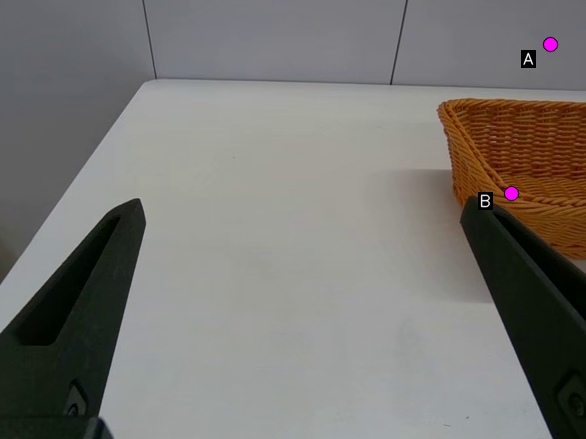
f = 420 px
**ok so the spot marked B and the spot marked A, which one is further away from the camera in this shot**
The spot marked A.

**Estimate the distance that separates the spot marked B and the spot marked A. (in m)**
Roughly 0.476 m.

